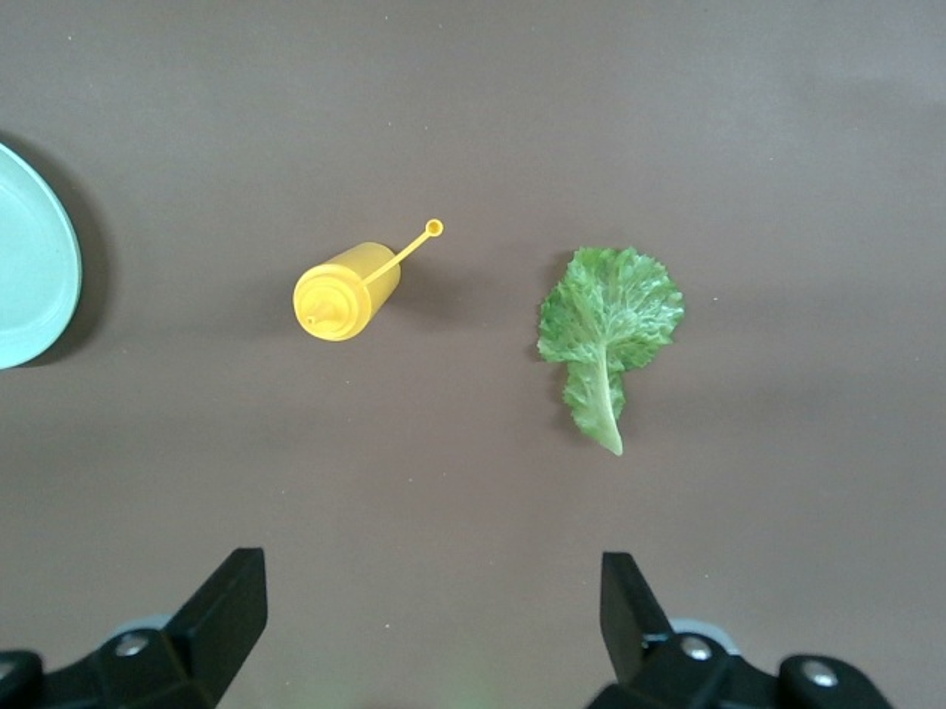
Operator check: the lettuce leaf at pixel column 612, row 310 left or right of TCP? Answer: right
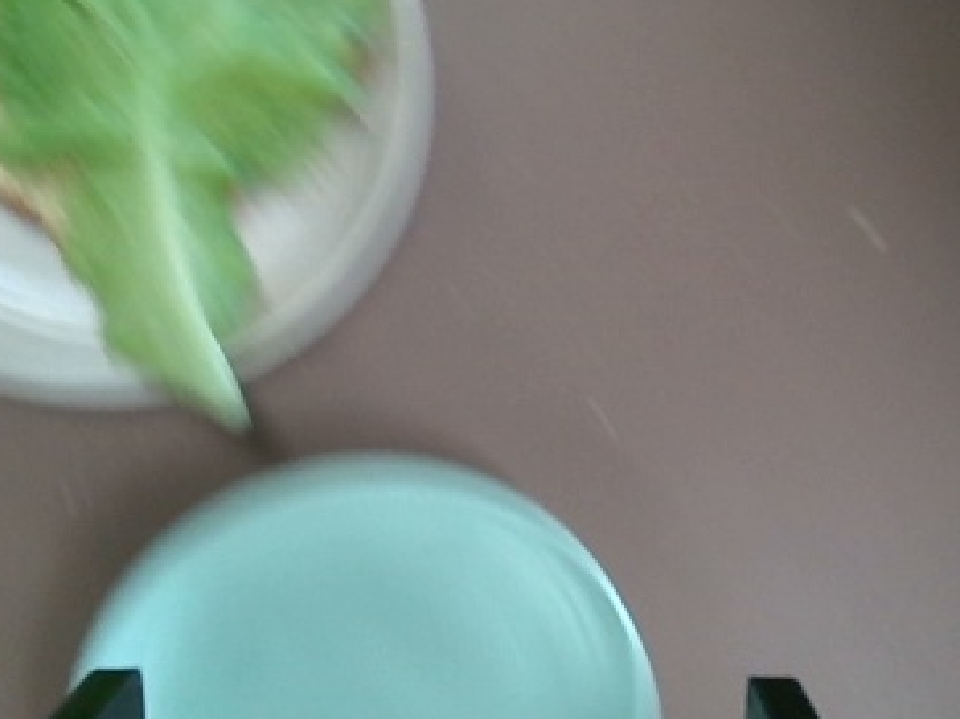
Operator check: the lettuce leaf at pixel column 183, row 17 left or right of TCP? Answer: left
